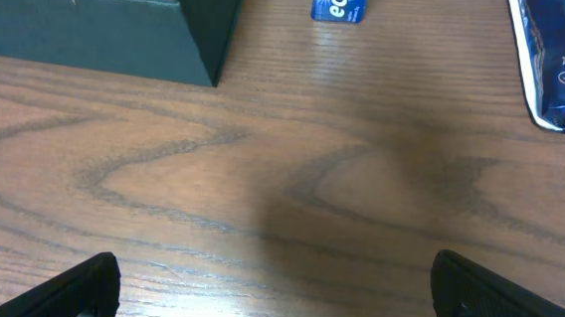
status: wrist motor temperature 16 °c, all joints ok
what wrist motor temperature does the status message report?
the wrist motor temperature is 16 °c.
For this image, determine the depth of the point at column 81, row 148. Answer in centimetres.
21.5 centimetres
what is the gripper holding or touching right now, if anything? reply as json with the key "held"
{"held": null}
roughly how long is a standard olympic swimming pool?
about 50 metres
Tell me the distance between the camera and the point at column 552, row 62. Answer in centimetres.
20.9 centimetres
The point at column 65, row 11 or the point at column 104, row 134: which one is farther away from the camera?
the point at column 104, row 134
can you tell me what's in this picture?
a wooden surface seen from above with a dark green box-like object at the top left, blue items cut off at the top and right edges, and two black gripper tips at the bottom corners.
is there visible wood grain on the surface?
yes, there is
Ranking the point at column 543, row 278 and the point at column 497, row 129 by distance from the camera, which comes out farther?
the point at column 497, row 129
